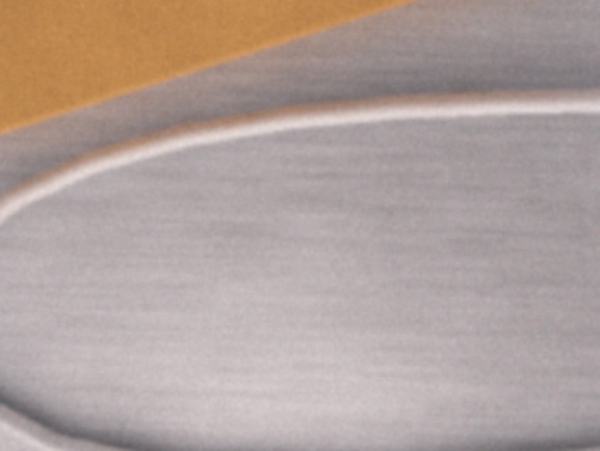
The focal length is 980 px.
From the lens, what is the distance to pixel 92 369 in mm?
252

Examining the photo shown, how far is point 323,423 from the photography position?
0.249 metres

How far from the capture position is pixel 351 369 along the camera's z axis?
24.4cm

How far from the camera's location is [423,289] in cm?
23.7

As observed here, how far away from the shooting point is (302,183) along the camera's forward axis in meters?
0.234

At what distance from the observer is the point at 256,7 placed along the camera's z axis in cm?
17.7

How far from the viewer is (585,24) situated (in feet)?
0.711

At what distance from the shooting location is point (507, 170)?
227 mm

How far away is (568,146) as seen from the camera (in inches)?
8.82
